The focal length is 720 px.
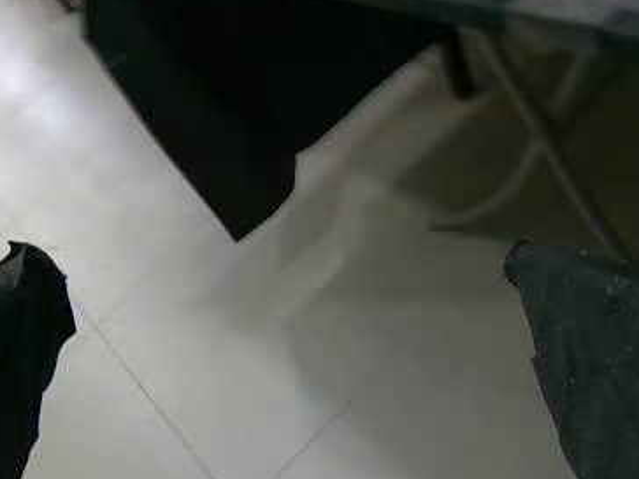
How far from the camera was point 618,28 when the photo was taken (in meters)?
0.364

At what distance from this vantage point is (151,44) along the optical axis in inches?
34.82

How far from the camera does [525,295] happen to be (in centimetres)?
11.3

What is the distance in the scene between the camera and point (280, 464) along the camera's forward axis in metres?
1.100

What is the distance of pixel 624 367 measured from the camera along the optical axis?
8.2cm

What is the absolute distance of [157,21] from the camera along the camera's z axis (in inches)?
34.55

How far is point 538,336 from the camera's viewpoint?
0.108 m

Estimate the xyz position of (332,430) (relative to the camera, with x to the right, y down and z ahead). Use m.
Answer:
(0.017, 0.289, 1.102)

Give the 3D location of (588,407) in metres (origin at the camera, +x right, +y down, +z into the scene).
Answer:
(0.031, 0.020, 0.089)

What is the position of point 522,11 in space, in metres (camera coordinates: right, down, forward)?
(0.112, -0.127, 0.402)

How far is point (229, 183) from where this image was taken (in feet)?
3.451

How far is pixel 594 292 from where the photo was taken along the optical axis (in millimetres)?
86
